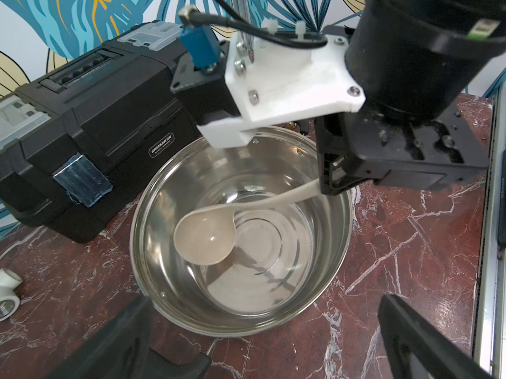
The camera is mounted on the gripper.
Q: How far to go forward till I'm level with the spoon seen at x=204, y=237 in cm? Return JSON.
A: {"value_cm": 19.5}
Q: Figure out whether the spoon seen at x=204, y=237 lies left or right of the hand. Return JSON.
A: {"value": "left"}
